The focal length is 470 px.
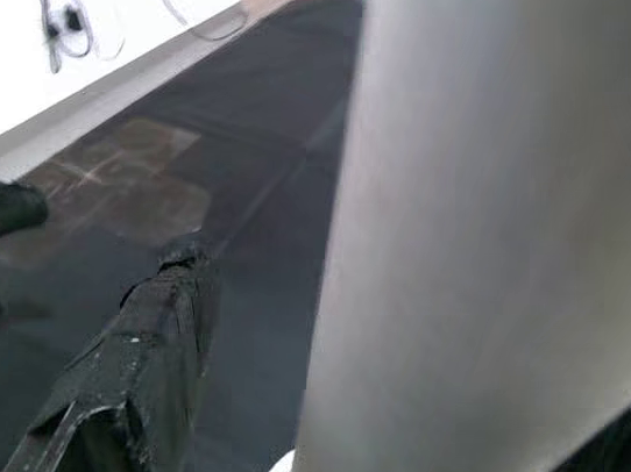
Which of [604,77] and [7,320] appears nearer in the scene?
[604,77]

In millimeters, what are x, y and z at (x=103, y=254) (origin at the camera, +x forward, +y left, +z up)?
(232, 104, -9)

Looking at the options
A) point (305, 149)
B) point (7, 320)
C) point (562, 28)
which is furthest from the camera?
point (305, 149)

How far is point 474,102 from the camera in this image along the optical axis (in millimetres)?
40

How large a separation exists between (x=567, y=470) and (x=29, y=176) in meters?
0.288

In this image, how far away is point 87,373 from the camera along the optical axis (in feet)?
0.213

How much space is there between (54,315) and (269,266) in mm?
98

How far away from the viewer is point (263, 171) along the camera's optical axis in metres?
0.287

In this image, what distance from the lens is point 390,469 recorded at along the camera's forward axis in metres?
0.063

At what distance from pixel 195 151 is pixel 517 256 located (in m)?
0.273

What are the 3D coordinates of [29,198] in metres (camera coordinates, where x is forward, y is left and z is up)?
(0.192, 0.117, 0.015)

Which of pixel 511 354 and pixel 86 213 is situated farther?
pixel 86 213

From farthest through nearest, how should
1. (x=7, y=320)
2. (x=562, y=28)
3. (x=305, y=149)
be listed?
(x=305, y=149) > (x=7, y=320) > (x=562, y=28)

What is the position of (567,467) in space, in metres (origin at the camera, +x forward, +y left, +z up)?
(0.068, -0.035, -0.032)

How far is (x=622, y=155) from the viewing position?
0.039 m

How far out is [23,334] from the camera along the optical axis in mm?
199

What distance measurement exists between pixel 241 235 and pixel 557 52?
0.221m

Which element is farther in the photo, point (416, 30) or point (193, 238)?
point (193, 238)

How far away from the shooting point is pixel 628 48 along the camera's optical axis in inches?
1.45

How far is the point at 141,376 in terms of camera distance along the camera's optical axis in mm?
64

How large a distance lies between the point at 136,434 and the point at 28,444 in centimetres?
1.3

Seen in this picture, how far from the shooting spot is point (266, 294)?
22.6 centimetres

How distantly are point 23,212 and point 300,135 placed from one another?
17.8cm
